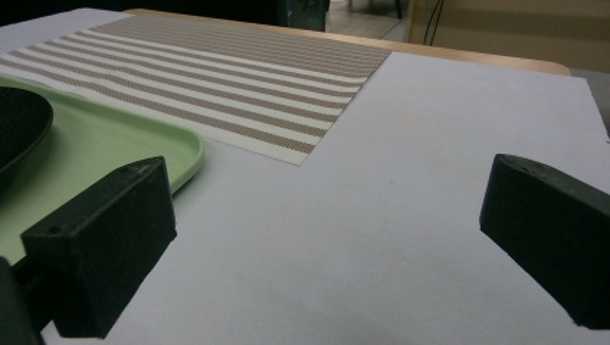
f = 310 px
i need the depth for the tray at (108, 144)
(in inches) Number only. 9.2
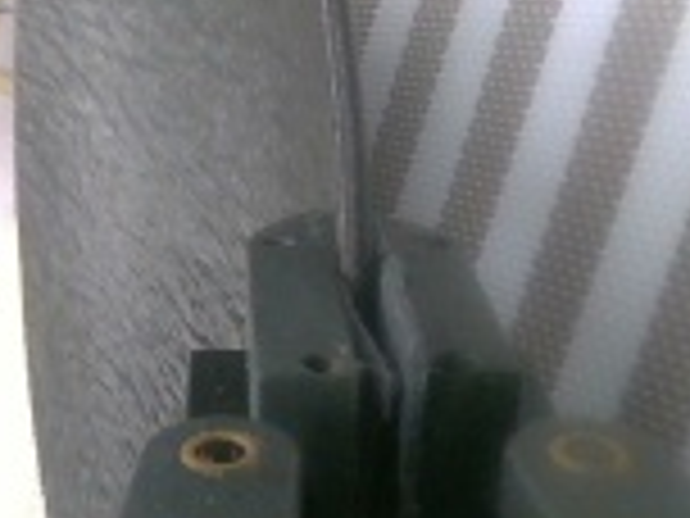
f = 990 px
i need the depth for the point at (519, 338)
(in inches) Number only. 6.2
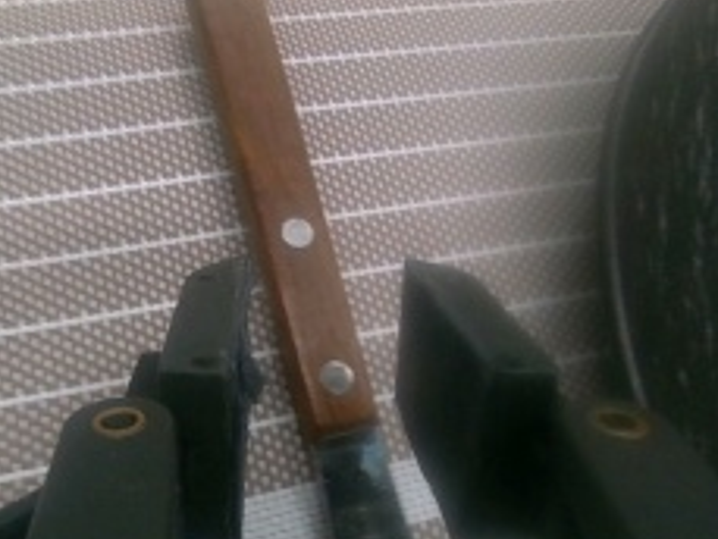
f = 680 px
i need the depth for the point at (199, 98)
(in inches) Number only. 5.6
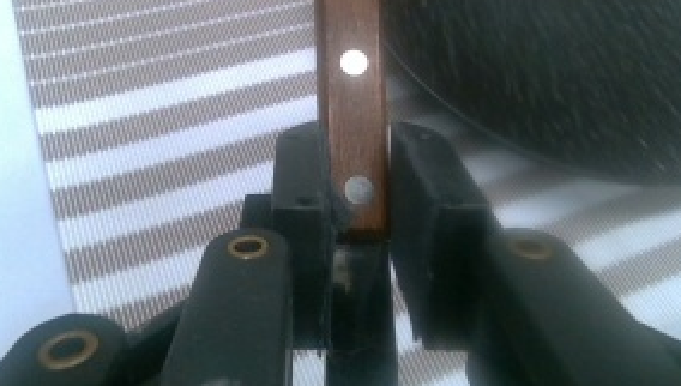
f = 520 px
i need the depth for the point at (533, 53)
(in inches) Number only. 8.9
